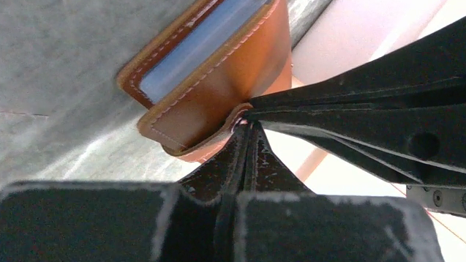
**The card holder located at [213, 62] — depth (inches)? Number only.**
4.0

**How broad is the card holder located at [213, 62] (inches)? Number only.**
2.6

